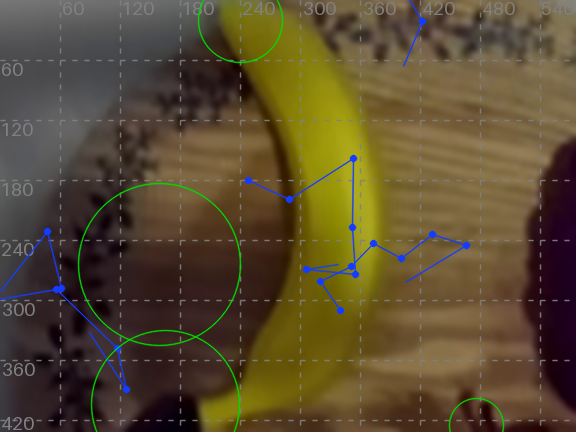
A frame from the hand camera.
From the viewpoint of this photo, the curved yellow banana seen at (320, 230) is 12 in away.
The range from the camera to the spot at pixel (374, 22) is 14 in.
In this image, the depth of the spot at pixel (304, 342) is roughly 13 in.
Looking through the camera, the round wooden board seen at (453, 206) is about 14 in away.
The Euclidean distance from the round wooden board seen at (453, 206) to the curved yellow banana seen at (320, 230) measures 3 in.
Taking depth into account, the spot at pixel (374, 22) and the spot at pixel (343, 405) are 6 in apart.
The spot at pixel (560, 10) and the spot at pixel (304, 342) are 7 in apart.
